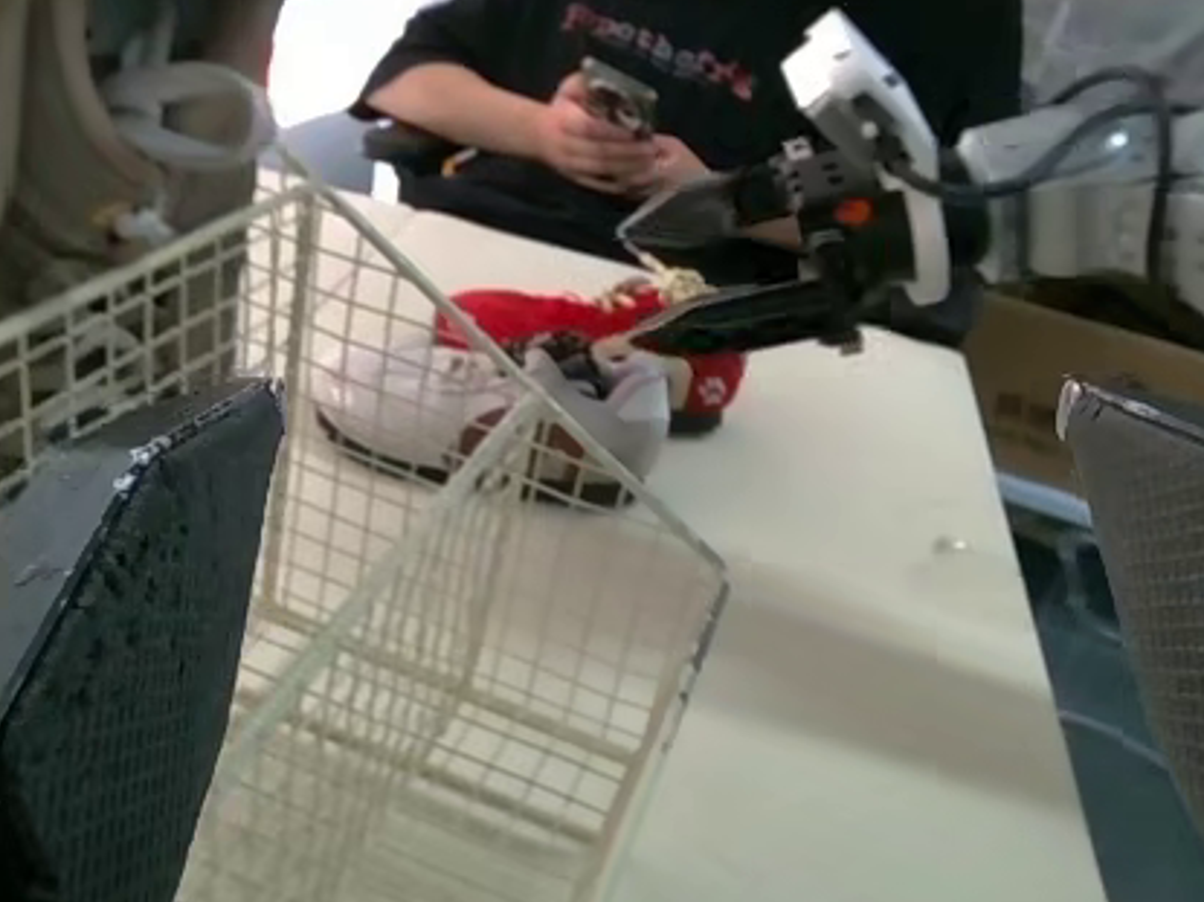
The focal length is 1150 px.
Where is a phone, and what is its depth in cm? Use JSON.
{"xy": [619, 100], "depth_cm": 105.7}
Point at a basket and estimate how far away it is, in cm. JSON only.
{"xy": [471, 648], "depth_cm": 37.7}
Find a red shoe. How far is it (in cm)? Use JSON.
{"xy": [703, 381], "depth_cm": 58.3}
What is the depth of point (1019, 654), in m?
0.488
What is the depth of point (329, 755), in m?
0.324
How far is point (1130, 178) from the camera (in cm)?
39.9
